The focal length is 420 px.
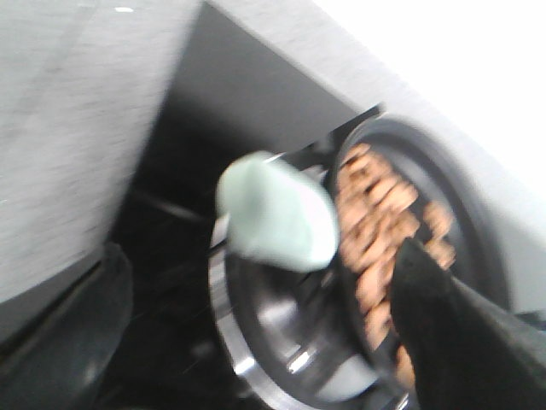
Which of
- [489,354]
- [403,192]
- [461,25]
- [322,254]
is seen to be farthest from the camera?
[461,25]

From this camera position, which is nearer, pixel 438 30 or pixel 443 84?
pixel 438 30

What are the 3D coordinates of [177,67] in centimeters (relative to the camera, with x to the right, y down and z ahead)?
(-6.7, -8.2, 29.2)

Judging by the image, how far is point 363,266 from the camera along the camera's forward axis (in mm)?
232

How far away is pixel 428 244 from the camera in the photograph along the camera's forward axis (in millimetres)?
291

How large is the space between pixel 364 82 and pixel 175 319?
322 millimetres

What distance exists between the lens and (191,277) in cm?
24.2

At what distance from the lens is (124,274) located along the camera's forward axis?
97mm

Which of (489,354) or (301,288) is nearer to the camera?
(489,354)

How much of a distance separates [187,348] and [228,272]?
0.04 m

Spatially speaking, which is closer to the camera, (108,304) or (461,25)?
(108,304)

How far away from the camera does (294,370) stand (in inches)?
9.72

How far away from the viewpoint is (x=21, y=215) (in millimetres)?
201

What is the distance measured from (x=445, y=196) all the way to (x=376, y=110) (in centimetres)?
8.7

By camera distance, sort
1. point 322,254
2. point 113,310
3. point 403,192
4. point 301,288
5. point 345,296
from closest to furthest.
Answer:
point 113,310 → point 322,254 → point 345,296 → point 301,288 → point 403,192

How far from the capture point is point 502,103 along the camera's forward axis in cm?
50.8

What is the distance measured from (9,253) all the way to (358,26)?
1.280 feet

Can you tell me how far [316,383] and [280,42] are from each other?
27.8cm

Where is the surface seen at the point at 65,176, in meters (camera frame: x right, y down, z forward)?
(-0.109, -0.005, 0.220)

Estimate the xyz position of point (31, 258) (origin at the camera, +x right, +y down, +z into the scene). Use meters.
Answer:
(-0.113, 0.034, 0.197)

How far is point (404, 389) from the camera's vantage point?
0.20m

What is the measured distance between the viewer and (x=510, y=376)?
0.07m

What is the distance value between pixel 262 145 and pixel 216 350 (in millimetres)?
147
